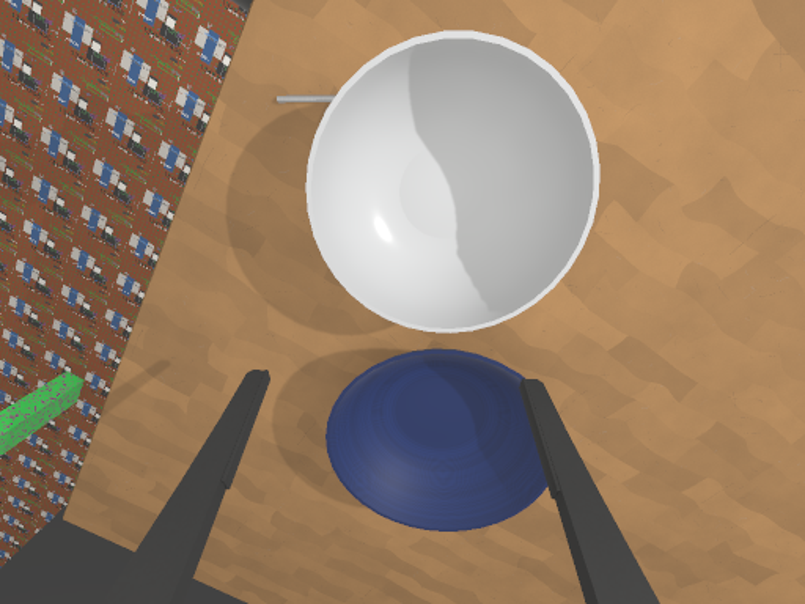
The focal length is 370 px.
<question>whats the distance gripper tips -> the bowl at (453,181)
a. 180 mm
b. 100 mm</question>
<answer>a</answer>
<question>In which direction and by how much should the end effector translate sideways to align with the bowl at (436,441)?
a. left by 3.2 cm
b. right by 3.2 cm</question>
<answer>b</answer>
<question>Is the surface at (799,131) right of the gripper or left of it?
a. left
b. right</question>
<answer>b</answer>
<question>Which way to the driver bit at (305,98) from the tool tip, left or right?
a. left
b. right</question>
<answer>a</answer>
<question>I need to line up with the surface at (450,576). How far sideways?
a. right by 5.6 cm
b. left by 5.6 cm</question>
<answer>a</answer>
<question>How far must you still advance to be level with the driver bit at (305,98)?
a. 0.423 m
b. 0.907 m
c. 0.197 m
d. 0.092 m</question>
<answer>c</answer>
